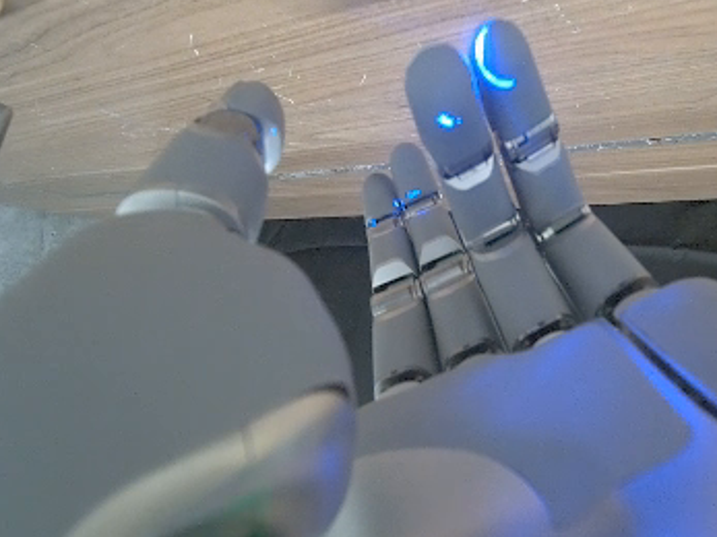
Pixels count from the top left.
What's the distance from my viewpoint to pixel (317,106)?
35.3cm
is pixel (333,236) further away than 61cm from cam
Yes
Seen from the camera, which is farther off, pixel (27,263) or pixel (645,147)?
Pixel (27,263)
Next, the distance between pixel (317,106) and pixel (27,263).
86.4cm
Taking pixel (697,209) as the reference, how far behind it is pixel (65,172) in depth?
12.5cm
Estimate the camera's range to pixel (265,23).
25.0cm
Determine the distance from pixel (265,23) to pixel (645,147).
31.6cm
